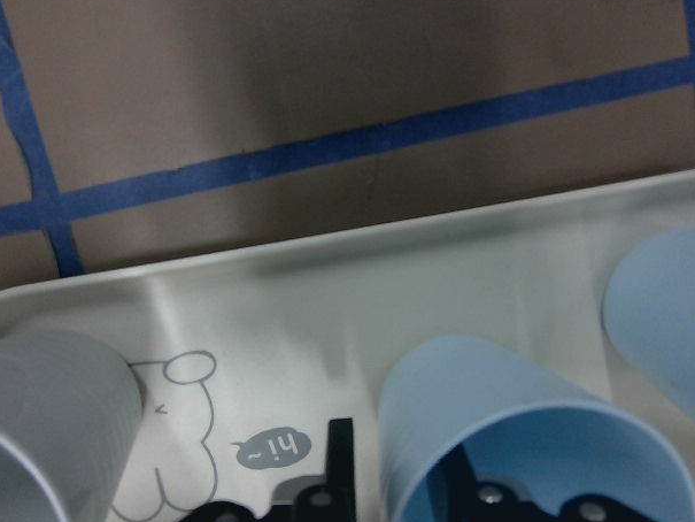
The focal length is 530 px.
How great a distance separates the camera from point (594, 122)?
0.637ft

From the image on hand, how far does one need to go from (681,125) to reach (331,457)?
174 millimetres

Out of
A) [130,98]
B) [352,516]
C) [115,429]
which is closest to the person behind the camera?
[352,516]

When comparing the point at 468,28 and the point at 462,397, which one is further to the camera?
the point at 468,28

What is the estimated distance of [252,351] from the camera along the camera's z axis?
196 millimetres

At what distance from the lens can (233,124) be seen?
0.184m

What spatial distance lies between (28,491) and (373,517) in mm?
125

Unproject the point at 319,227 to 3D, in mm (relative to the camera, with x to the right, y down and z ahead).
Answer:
(-10, -12, 193)

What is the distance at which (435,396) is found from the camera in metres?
0.146

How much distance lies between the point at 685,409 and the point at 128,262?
18.4cm

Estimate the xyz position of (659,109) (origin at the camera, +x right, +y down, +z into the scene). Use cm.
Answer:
(11.5, -5.6, 19.5)

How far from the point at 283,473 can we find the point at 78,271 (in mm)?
106

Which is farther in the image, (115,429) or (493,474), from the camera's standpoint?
(493,474)

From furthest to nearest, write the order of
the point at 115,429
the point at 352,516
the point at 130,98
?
the point at 130,98, the point at 115,429, the point at 352,516

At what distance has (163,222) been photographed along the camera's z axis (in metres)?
0.188

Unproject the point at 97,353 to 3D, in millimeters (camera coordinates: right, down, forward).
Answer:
(-84, 31, 180)

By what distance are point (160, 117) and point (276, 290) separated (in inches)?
2.81

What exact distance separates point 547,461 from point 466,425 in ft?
0.255

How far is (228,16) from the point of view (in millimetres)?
178

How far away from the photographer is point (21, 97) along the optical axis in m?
0.177

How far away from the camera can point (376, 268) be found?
19.4cm

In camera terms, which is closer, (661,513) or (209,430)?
(661,513)

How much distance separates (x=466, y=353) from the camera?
6.83 inches
